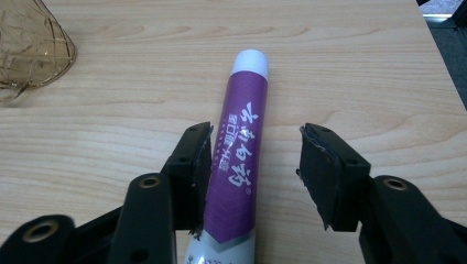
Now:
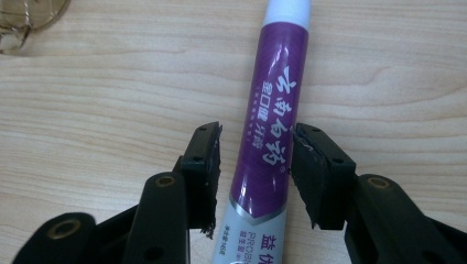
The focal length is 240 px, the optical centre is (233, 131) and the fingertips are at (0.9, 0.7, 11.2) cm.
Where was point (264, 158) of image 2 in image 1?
[230, 180]
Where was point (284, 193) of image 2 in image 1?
[252, 215]
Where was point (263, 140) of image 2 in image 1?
[229, 162]
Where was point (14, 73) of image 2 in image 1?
[0, 121]
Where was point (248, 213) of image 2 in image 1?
[213, 239]
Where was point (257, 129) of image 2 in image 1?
[223, 153]
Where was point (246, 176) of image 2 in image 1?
[212, 198]
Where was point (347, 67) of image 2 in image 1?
[304, 111]
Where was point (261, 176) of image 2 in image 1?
[226, 198]
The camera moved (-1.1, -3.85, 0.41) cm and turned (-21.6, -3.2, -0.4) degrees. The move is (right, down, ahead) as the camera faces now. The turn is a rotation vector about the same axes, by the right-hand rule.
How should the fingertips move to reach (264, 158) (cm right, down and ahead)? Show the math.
Same point in image 1: (230, 180)
Lens distortion: small
With the camera's turn undone = (230, 180) rotated by (21.6, 3.2, 0.4) degrees = (244, 88)
Shift in y = 88 - 158 = -70 px
Pixels from centre = 88 - 131 = -43 px
Depth = (focal length * move down - pixels from centre * move ahead) / shift = (240 * (-3.85) - (-43) * 0.41) / (-70) = (-924 - (-17.63)) / (-70) = -906.37 / (-70) = 12.9 cm
Right of the camera = (x - centre x) * depth / focal length = (264 - 233) * 12.9 / 240 = 1.7 cm
Down from the camera = (y - centre y) * depth / focal length = (158 - 131) * 12.9 / 240 = 1.5 cm
From the fingertips = (right, down, depth) - fingertips = (1.7, 1.5, 12.9) - (0.9, 0.7, 11.2) = (0.8, 0.8, 1.7) cm
Would closing now pinch that exact spot? maybe
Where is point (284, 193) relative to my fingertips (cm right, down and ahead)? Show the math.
Same point in image 1: (252, 215)
Lens distortion: small
With the camera's turn undone = (252, 215) rotated by (21.6, 3.2, 0.4) degrees = (264, 122)
Shift in y = 122 - 193 = -71 px
Pixels from centre = 122 - 131 = -9 px
Depth = (focal length * move down - pixels from centre * move ahead) / shift = (240 * (-3.85) - (-9) * 0.41) / (-71) = (-924 - (-3.69)) / (-71) = -920.31 / (-71) = 13.0 cm
Right of the camera = (x - centre x) * depth / focal length = (284 - 233) * 13.0 / 240 = 2.8 cm
Down from the camera = (y - centre y) * depth / focal length = (193 - 131) * 13.0 / 240 = 3.4 cm
From the fingertips = (right, down, depth) - fingertips = (2.8, 3.4, 13.0) - (0.9, 0.7, 11.2) = (1.9, 2.7, 1.8) cm
Would closing now pinch that exact spot? no
